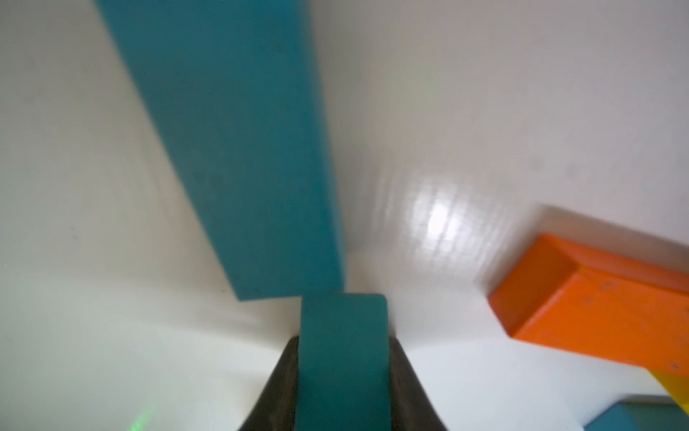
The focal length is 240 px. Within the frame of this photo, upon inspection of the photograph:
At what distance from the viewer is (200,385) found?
111 millimetres

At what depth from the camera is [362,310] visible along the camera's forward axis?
0.079 metres

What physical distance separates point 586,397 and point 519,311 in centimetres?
9.7

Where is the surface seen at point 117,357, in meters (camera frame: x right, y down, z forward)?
(-0.095, 0.056, 0.101)

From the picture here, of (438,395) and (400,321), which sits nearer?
(400,321)

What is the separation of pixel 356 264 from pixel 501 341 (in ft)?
0.221

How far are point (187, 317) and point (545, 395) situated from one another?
0.162m

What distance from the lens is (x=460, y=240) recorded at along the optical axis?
70 mm

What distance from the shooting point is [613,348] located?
0.071m

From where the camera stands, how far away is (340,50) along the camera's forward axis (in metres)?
0.048

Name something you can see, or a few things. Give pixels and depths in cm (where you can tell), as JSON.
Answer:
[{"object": "small teal block", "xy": [343, 355], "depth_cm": 7.7}, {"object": "long teal bar", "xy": [242, 149]}]

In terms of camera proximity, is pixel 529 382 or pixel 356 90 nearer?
pixel 356 90

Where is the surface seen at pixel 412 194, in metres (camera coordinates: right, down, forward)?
(0.018, -0.005, 0.064)

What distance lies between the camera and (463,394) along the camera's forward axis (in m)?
0.114

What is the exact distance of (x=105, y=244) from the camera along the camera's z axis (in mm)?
72

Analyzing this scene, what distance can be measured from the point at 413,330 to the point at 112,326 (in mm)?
114

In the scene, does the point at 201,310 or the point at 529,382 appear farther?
the point at 529,382

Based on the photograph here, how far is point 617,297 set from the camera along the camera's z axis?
0.204 ft
